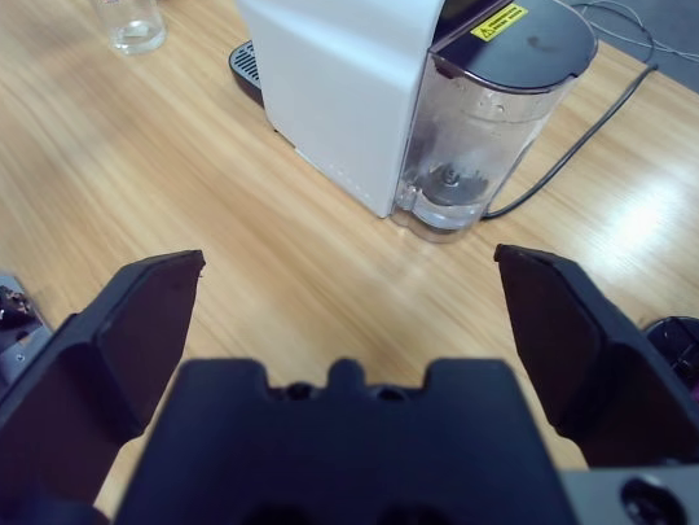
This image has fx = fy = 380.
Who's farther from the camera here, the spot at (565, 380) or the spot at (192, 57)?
Looks like the spot at (192, 57).

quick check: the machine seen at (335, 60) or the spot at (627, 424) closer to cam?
the spot at (627, 424)

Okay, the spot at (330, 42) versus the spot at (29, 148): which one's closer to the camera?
The spot at (330, 42) is nearer the lens.

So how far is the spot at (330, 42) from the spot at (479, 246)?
My estimate is 21.1 cm.

